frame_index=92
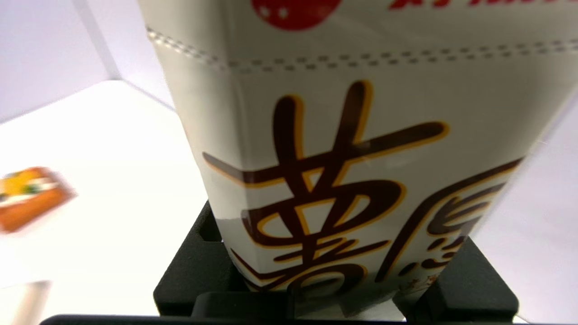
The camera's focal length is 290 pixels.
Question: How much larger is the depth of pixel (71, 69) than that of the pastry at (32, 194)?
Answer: About 224 mm

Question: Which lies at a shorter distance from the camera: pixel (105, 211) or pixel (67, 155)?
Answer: Pixel (105, 211)

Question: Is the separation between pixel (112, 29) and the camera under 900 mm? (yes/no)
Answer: Yes

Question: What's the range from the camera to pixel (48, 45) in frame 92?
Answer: About 595 mm

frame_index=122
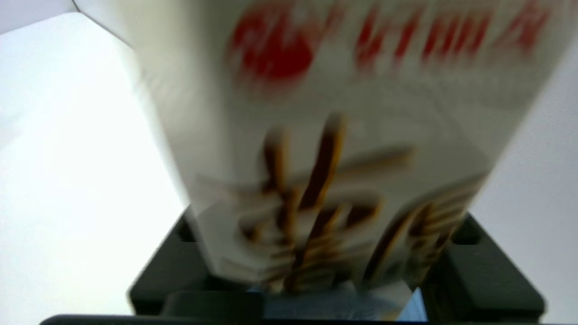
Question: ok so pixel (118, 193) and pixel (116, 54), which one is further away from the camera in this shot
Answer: Pixel (116, 54)

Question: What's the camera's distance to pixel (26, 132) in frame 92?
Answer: About 578 mm

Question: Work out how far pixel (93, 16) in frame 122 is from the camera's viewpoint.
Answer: About 520 mm

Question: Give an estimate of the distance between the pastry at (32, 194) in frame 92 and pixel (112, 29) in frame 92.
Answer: About 372 mm

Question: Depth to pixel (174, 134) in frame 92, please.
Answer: About 575 mm

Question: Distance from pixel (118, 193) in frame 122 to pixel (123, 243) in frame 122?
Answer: About 59 mm

